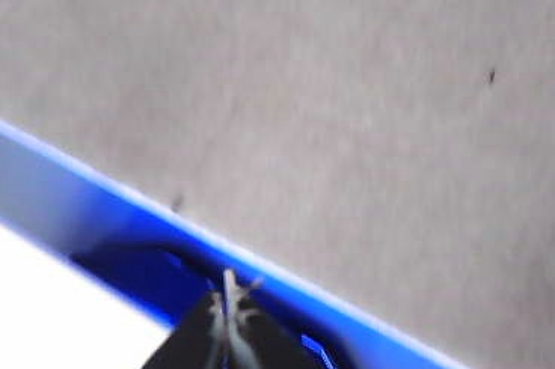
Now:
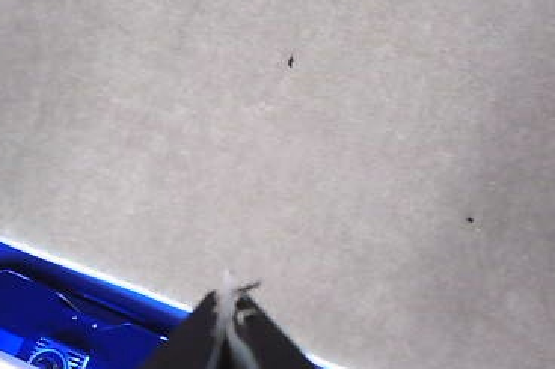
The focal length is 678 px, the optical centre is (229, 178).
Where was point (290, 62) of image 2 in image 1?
[491, 77]
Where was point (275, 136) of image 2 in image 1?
[467, 151]
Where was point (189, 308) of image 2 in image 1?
[361, 315]
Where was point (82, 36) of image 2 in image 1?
[278, 39]
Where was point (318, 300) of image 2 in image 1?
[502, 326]
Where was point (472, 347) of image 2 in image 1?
out of view
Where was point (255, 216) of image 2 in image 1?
[439, 230]
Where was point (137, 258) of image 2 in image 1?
[313, 259]
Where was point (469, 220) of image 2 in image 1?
out of view
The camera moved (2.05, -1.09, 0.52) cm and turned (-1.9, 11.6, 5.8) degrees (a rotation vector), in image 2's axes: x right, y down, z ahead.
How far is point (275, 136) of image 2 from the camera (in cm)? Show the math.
In image 1: (467, 151)
Lens distortion: small
With the camera's turn undone = (467, 151) rotated by (1.9, -11.6, -5.8) degrees = (317, 114)
Disparity in x = 317 - 275 = 42 px
Pixels from centre = 317 - 229 = 88 px
Depth = (focal length · move right - pixels from centre · move ahead) / disparity = (678 · 2.05 - 88 · 0.52) / 42 = (1389.9 - 45.76) / 42 = 1344.14 / 42 = 32.0 cm
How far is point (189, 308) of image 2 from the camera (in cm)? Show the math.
In image 1: (361, 315)
Lens distortion: small
With the camera's turn undone = (361, 315) rotated by (1.9, -11.6, -5.8) degrees = (234, 282)
Disparity in x = 234 - 189 = 45 px
Pixels from centre = 234 - 229 = 5 px
Depth = (focal length · move right - pixels from centre · move ahead) / disparity = (678 · 2.05 - 5 · 0.52) / 45 = (1389.9 - 2.6) / 45 = 1387.3 / 45 = 30.8 cm
